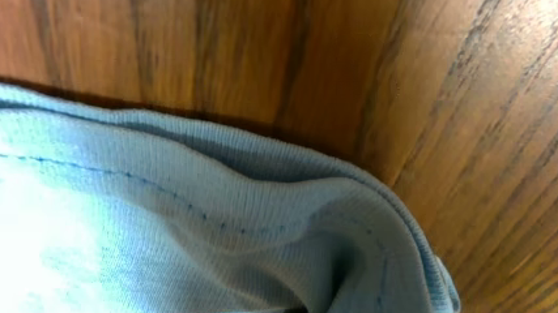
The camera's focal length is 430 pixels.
Q: Kindly provide the distance between the spot at pixel [92, 149] and the spot at pixel [485, 123]. Use centimeters.
A: Looks like 5.8 centimetres.
Q: Depth estimate for the spot at pixel [485, 123], please. Use centimeters.
A: That's 6.0 centimetres.
Q: Please determine how far apart the spot at pixel [49, 106] and the spot at pixel [472, 304] are. Use centimeters.
A: My estimate is 8.9 centimetres.
Q: What's the z-distance of the spot at pixel [264, 303] from the camera, in centimeters?
A: It's roughly 8.6 centimetres from the lens.
Q: How far from the camera would you say the spot at pixel [472, 304] is, in centimeters?
A: Roughly 8.9 centimetres from the viewpoint.
Q: From where this photo was taken, how far away is the spot at pixel [49, 106], in centimeters?
A: The depth is 6.3 centimetres.
Q: Can you tell how far the spot at pixel [209, 196] is from the camera, in centimeters?
A: Approximately 6.9 centimetres.
Q: How far is the spot at pixel [92, 149] from me, looking through this camera, in centimeters?
A: It's about 6.6 centimetres away.
